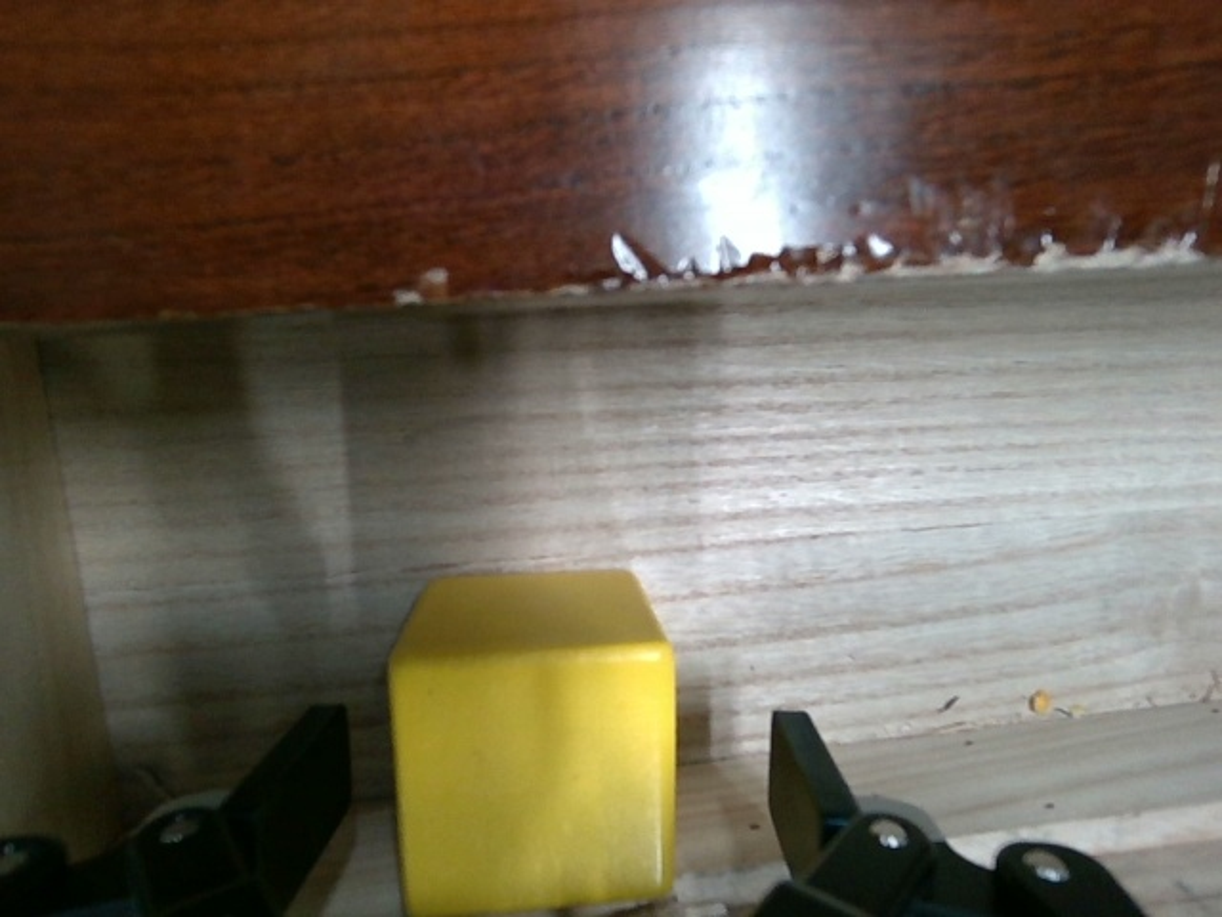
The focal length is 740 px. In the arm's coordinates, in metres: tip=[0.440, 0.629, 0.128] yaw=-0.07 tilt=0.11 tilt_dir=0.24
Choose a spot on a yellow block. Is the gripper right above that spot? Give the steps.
Yellow block: pixel (531, 679)
Going straight down, the gripper lands at: (567, 730)
Gap right in the image: about -0.007 m
Gap up in the image: about 0.026 m
Image right, in the arm's axes = (cos(yaw), sin(yaw)) = (cos(-0.07), sin(-0.07)) = (0.998, -0.070)
Image up, in the arm's axes = (-sin(yaw), cos(yaw)) = (0.070, 0.998)
Move = gap right * image right + gap up * image up = -0.007 * (0.998, -0.070) + 0.026 * (0.070, 0.998) = (-0.005, 0.026) m
Goal = tip + move = (0.440, 0.629) + (-0.005, 0.026) = (0.435, 0.655) m
Distance to move = sqrt((-0.005)^2 + 0.026^2) = 0.026 m
Lined up (within 0.02 m)? 0.026 >= 0.02, so no
